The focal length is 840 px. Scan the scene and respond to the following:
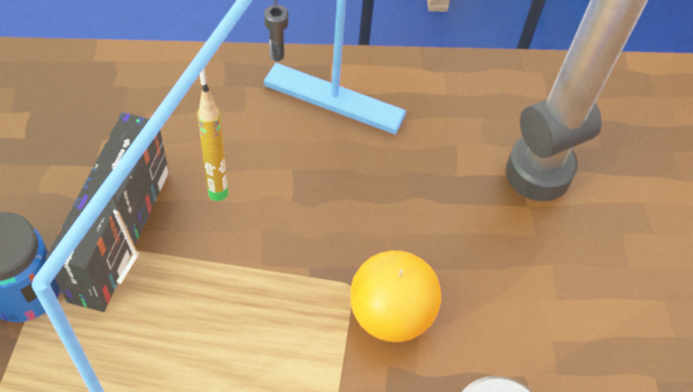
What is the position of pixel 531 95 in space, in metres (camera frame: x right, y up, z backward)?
(0.213, 0.115, -0.970)

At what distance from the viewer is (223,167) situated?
0.645 m

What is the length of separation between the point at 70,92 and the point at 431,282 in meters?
0.463

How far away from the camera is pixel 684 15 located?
91.85 inches

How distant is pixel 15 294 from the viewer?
732mm

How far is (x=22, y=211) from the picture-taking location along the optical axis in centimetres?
84.6

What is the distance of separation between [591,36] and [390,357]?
337 mm

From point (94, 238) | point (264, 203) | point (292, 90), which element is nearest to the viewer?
point (94, 238)

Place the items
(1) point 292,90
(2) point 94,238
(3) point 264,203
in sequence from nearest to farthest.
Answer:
(2) point 94,238
(3) point 264,203
(1) point 292,90

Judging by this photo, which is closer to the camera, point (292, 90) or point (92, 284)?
point (92, 284)

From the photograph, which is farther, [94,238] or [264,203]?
[264,203]

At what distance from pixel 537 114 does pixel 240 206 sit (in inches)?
12.21

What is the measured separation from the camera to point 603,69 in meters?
0.733

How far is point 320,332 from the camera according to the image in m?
0.791

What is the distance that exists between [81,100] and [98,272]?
0.261m

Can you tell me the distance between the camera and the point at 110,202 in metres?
0.754

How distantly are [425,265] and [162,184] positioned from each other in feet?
0.957

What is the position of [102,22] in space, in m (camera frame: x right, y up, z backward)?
(-0.635, 0.452, -2.192)

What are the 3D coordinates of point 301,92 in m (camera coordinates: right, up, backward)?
(-0.050, 0.115, -0.936)

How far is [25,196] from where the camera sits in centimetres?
85.6

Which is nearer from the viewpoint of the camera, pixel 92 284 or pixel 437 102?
pixel 92 284

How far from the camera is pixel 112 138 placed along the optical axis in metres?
0.794

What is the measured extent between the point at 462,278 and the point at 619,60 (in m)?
0.368
